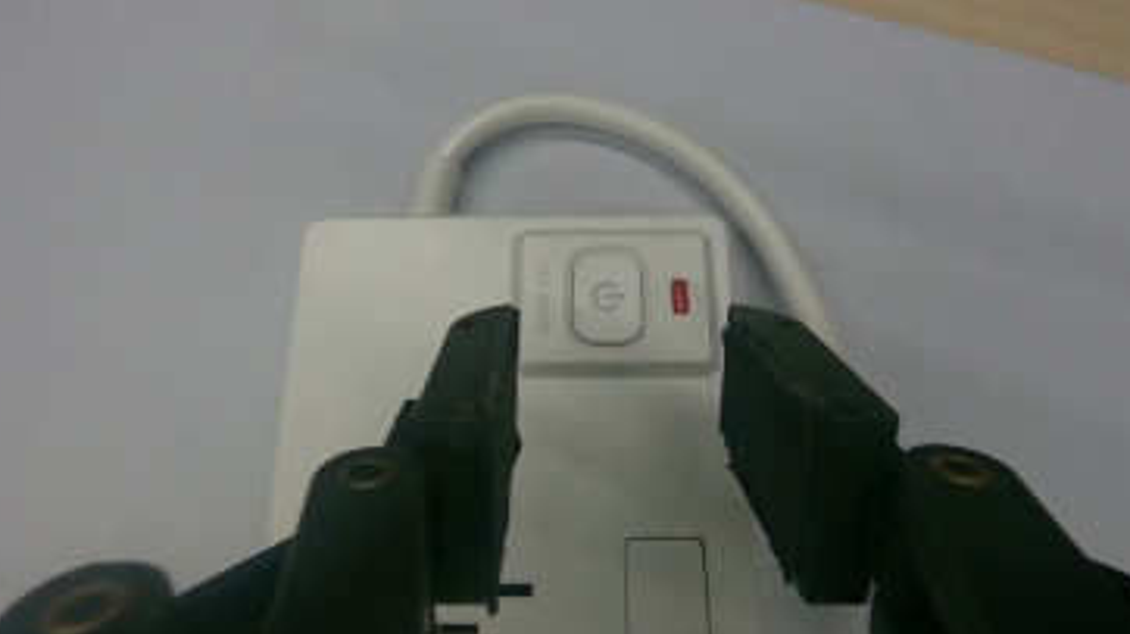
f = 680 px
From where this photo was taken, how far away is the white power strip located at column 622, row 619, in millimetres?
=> 111 mm
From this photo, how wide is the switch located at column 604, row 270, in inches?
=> 0.5 in
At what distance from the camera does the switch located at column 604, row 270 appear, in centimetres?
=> 12.8 cm
